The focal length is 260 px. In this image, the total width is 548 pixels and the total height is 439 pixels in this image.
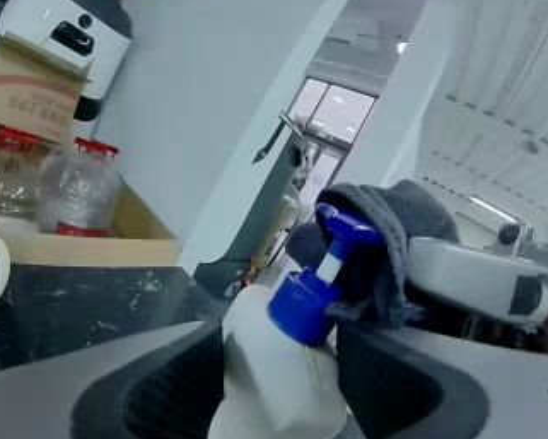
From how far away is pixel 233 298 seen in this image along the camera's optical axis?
4.905 feet

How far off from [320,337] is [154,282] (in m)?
0.28

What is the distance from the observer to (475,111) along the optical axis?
230.8 cm

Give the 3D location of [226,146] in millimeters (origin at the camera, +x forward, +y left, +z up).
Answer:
(680, 131, 199)

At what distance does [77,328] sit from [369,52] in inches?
245.45

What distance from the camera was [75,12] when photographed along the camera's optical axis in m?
0.60

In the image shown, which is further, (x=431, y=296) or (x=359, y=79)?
(x=359, y=79)

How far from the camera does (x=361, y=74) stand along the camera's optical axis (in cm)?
526.2

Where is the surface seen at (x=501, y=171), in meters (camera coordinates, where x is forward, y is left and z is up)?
(3.123, -3.447, 0.668)

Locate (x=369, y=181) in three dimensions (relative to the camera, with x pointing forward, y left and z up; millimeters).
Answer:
(1310, -507, 195)

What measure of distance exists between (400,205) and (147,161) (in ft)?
2.89

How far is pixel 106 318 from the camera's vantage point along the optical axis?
0.23 meters

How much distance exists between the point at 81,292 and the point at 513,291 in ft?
1.12

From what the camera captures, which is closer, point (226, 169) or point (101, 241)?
point (101, 241)

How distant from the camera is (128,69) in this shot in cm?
101.4

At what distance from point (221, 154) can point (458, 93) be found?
2914 millimetres

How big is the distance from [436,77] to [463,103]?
5.731 feet

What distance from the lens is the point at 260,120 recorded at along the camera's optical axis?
0.68 metres

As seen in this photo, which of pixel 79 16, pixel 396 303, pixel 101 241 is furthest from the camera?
pixel 79 16

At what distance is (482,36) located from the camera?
4.651 feet

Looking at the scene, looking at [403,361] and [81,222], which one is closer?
[403,361]

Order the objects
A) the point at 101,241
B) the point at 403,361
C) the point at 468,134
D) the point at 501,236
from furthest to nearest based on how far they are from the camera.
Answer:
the point at 468,134, the point at 101,241, the point at 501,236, the point at 403,361

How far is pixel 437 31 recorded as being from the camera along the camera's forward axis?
118.1 centimetres
